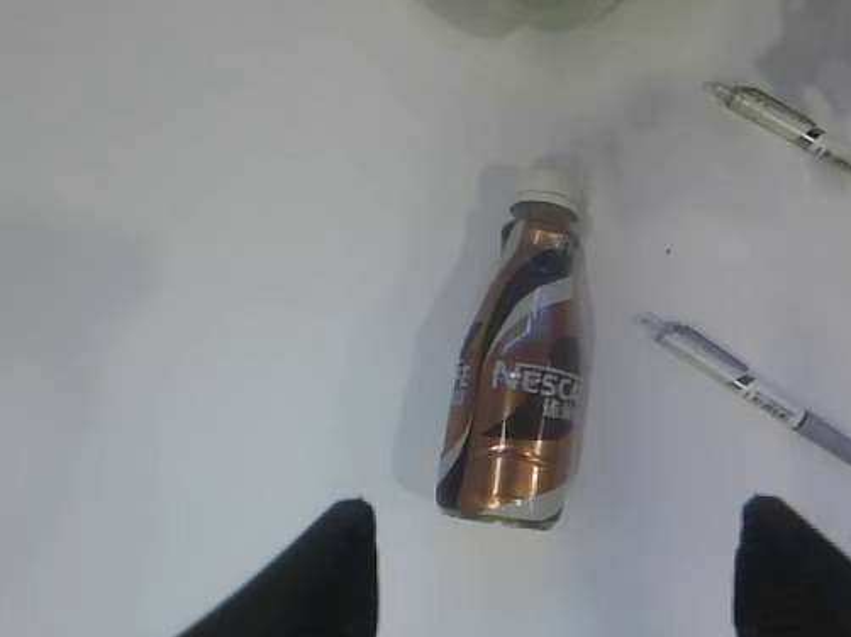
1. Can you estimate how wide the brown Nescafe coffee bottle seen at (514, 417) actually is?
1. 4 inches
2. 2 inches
2.
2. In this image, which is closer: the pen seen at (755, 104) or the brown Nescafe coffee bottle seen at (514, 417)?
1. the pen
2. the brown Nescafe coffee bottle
2.
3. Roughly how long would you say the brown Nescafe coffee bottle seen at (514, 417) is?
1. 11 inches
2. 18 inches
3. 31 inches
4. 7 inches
4.
